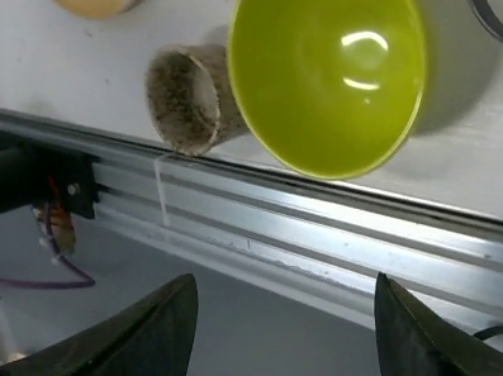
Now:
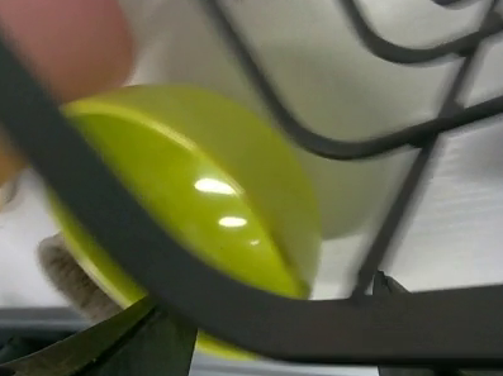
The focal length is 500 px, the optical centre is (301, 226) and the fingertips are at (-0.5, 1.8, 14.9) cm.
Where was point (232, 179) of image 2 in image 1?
[417, 36]
